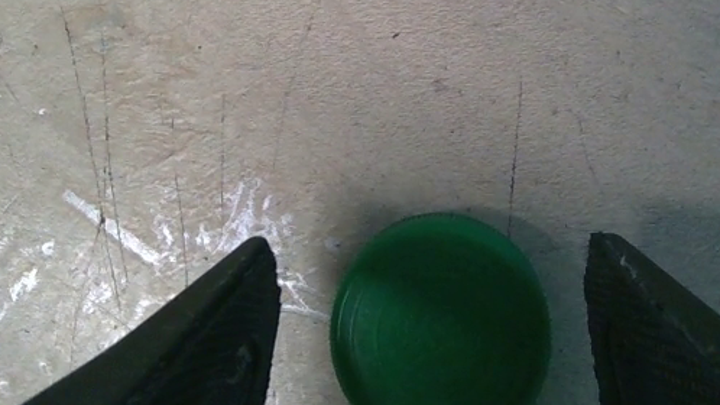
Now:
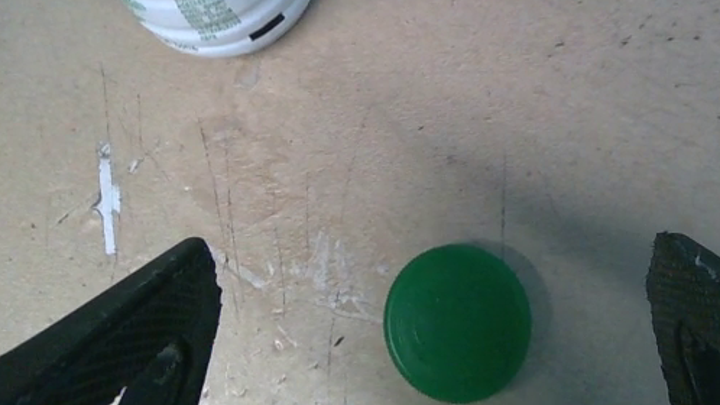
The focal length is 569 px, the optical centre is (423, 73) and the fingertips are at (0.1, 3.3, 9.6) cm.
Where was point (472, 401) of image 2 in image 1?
out of view
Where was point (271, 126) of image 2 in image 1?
[170, 23]
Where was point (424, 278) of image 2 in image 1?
[393, 257]
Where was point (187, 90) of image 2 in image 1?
out of view
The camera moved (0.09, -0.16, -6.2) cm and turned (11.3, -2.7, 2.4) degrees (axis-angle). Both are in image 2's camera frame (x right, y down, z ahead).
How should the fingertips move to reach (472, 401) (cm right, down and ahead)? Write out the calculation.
Same point in image 1: out of view, so can't triangulate
Depth ≈ 14.2 cm
Right of the camera = (x - centre x) × depth / focal length = (472 - 423) × 14.2 / 569 = 1.2 cm
Down from the camera = (y - centre y) × depth / focal length = (401 - 73) × 14.2 / 569 = 8.2 cm
From the fingertips = (right, down, depth) - fingertips = (1.2, 8.2, 14.2) - (0.1, 3.3, 9.6) = (1.1, 4.9, 4.6) cm
If I closed now, would that point be between the fingertips? no
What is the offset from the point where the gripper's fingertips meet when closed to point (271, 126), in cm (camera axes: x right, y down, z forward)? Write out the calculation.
Same point in image 1: (170, 23)
Lens distortion: small
Corrected for the turn = (170, 23) rotated by (-11.3, 2.7, -2.4) degrees = (201, 145)
Disparity in x = 201 - 271 = -70 px
Pixels from centre = 201 - 423 = -222 px
Depth = (focal length × move right - pixels from centre × move ahead) / disparity = (569 × 0.09 - (-222) × (-6.2)) / (-70) = (51.21 - 1376.4) / (-70) = -1325.19 / (-70) = 18.9 cm
Right of the camera = (x - centre x) × depth / focal length = (271 - 423) × 18.9 / 569 = -5.0 cm
Down from the camera = (y - centre y) × depth / focal length = (126 - 73) × 18.9 / 569 = 1.8 cm
From the fingertips = (right, down, depth) - fingertips = (-5.0, 1.8, 18.9) - (0.1, 3.3, 9.6) = (-5.1, -1.5, 9.3) cm
If I closed now, would that point be between the fingertips? no
